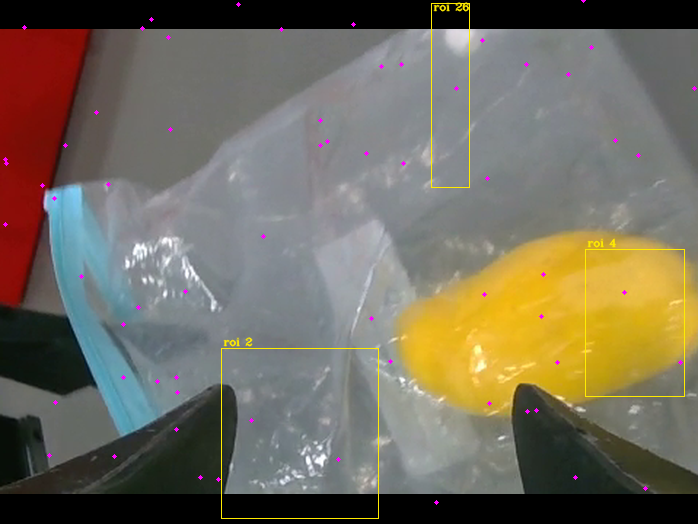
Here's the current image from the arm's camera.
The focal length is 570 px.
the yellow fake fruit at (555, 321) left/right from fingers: 6.9 cm right
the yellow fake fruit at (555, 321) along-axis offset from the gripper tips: 6.0 cm
